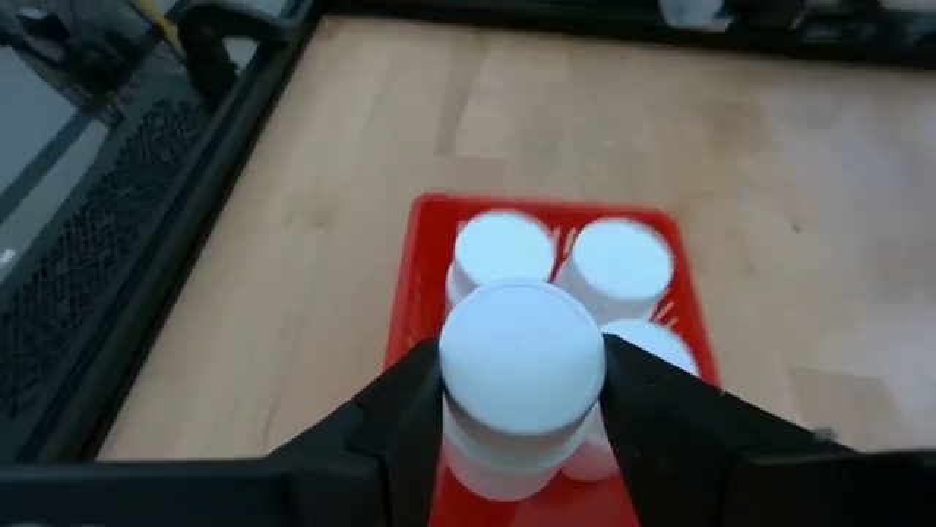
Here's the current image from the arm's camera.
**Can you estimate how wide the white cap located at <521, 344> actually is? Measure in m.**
0.032

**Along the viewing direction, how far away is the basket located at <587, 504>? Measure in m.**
0.176

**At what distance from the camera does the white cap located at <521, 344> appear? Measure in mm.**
95

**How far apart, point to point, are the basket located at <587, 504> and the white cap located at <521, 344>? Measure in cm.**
11.3

